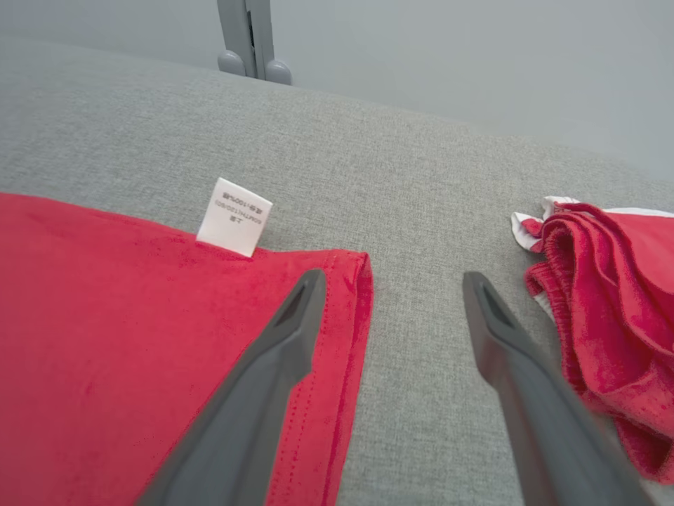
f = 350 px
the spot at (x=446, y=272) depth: 7 inches.
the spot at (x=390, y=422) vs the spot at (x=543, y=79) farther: The spot at (x=543, y=79).
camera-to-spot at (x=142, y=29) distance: 22 inches.
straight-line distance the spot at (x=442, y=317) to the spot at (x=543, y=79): 20 inches.
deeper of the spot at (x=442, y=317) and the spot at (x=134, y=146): The spot at (x=134, y=146).
